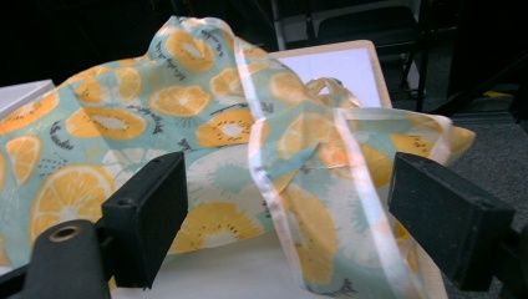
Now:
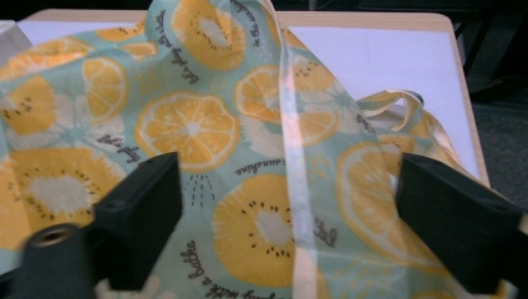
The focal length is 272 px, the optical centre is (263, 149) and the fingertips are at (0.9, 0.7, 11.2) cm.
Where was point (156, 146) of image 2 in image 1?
[161, 108]
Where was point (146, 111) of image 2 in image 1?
[153, 95]
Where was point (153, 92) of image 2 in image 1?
[157, 85]
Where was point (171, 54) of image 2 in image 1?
[166, 61]
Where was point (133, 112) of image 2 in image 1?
[146, 95]
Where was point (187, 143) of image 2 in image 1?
[180, 107]
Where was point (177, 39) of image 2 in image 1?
[169, 54]
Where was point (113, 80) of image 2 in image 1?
[133, 77]
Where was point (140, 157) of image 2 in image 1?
[151, 112]
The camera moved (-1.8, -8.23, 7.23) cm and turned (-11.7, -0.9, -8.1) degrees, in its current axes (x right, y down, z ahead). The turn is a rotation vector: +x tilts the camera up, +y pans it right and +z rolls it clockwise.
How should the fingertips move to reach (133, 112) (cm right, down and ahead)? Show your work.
Same point in image 1: (146, 95)
Lens distortion: small
Corrected for the turn = (146, 95) rotated by (11.7, 0.9, 8.1) degrees = (156, 17)
Disparity in y = 17 - 112 = -95 px
Pixels from centre = 17 - 149 = -132 px
Depth = (focal length · move down - pixels from centre · move ahead) / disparity = (272 · (-8.23) - (-132) · 7.23) / (-95) = (-2238.56 - (-954.36)) / (-95) = -1284.2 / (-95) = 13.5 cm
Right of the camera = (x - centre x) · depth / focal length = (133 - 263) · 13.5 / 272 = -6.5 cm
Down from the camera = (y - centre y) · depth / focal length = (112 - 149) · 13.5 / 272 = -1.8 cm
Offset = (right, down, depth) - fingertips = (-6.5, -1.8, 13.5) - (0.9, 0.7, 11.2) = (-7.4, -2.5, 2.3) cm
Between the fingers? no
